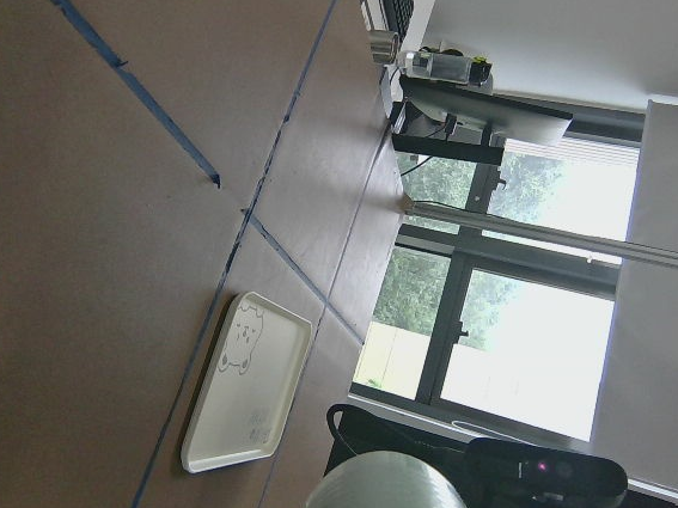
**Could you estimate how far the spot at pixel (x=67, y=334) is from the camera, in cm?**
About 42.9 centimetres.

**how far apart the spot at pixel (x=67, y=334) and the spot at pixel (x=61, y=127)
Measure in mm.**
About 157 millimetres apart.

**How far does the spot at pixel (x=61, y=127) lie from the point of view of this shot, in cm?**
About 38.1 centimetres from the camera.

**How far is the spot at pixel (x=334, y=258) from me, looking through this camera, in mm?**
The spot at pixel (x=334, y=258) sits about 1016 millimetres away.

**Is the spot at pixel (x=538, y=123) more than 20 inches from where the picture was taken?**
Yes.

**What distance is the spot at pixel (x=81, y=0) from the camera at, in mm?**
Depth: 374 millimetres.

